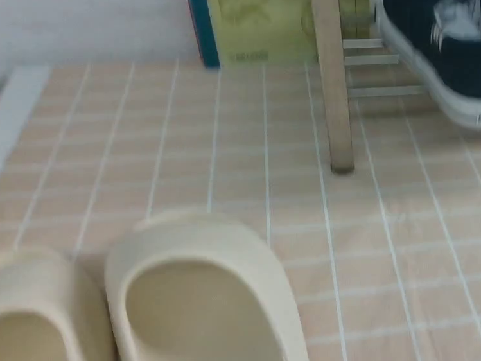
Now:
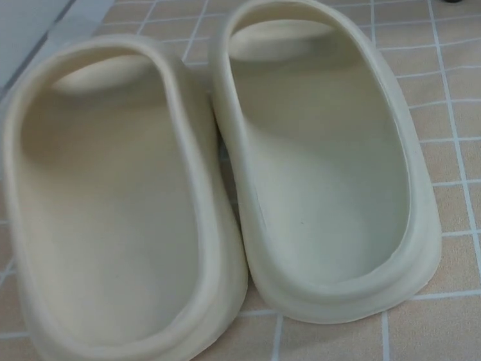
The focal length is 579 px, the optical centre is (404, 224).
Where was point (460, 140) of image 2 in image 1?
[345, 338]
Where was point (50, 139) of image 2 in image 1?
out of view
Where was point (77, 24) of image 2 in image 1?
out of view
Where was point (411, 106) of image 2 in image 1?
[303, 299]
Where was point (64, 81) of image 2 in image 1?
out of view
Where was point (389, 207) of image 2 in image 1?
out of view
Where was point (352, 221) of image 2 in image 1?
out of view
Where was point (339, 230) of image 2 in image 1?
out of view
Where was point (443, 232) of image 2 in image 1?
out of view
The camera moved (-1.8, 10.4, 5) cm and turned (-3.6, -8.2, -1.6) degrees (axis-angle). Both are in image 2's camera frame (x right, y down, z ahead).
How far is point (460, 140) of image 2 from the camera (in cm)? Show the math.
Match in image 1: (345, 338)
Lens distortion: small
Without the rotation = (345, 338) rotated by (3.6, 8.2, 1.6) degrees = (426, 300)
Parallax in y = 300 - 140 = 160 px
Pixels from centre = 300 - 224 = 76 px
Depth = (focal length * move down - pixels from centre * move ahead) / parallax = (579 * 10.4 - 76 * 5) / 160 = (6021.6 - 380) / 160 = 5641.6 / 160 = 35.3 cm
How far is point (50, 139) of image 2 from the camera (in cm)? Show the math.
Match in image 1: out of view, so can't triangulate
Estimated depth: about 30.6 cm
